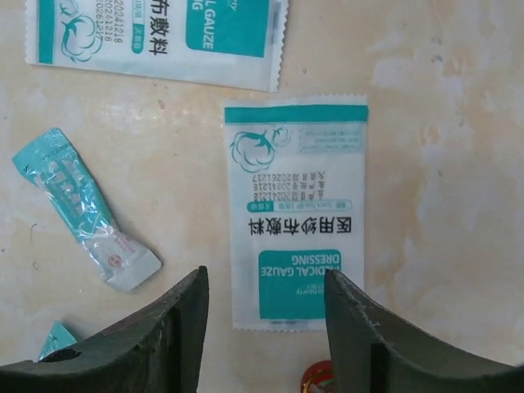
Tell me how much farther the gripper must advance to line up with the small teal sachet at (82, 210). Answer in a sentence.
Along the tool axis, the small teal sachet at (82, 210) sits beyond the tool tip by 3.3 centimeters.
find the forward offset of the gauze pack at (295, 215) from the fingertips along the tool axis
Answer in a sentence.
In the gripper's forward direction, the gap from the tips to the gauze pack at (295, 215) measures 3.4 centimeters.
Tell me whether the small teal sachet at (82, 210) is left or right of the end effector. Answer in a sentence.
To line up with the small teal sachet at (82, 210), the gripper must shift left.
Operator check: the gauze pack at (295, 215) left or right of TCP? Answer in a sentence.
Compared with the jaws, the gauze pack at (295, 215) is off to the right.
